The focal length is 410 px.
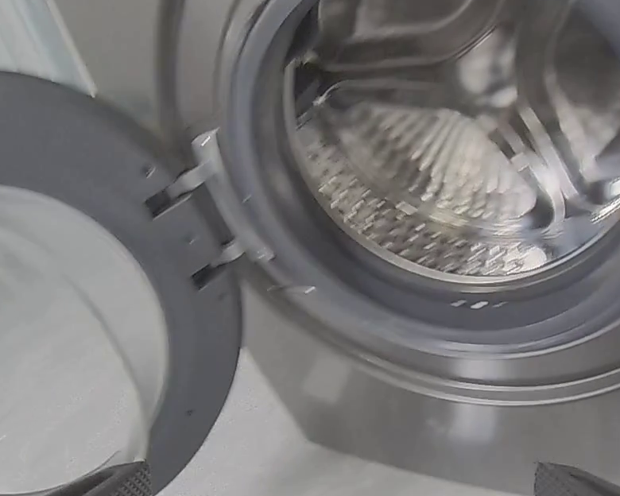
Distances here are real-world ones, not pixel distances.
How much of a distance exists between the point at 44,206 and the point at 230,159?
149mm

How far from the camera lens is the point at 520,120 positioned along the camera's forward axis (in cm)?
46.9

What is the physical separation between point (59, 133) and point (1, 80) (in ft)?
0.189

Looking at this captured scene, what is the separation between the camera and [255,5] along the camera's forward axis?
24.1 cm

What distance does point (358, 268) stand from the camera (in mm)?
401

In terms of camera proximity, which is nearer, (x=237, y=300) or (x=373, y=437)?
(x=237, y=300)

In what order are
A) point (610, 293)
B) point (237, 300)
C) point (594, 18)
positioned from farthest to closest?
point (237, 300) > point (610, 293) > point (594, 18)

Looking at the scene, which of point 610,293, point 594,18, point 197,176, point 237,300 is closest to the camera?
point 594,18

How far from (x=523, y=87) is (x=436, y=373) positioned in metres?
0.349

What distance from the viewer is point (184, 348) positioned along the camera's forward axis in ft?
1.203

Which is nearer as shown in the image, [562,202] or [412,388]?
[412,388]

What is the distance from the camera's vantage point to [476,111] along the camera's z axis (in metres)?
0.496

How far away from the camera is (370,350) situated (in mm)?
408

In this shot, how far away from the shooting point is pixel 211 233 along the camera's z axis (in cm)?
35.3

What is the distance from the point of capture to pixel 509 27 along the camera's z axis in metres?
0.411

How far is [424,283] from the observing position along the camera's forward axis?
397 millimetres

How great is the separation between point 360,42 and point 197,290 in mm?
397

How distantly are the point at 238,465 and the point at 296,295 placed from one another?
0.455 metres

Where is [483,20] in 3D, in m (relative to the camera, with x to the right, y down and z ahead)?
(0.200, -0.269, 0.424)

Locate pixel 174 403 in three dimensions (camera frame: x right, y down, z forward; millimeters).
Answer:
(-132, 149, 374)

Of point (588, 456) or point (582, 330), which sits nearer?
point (582, 330)

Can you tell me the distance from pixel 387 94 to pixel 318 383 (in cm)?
39.6

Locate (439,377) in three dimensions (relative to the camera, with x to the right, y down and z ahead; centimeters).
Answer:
(12.7, 12.8, 38.5)
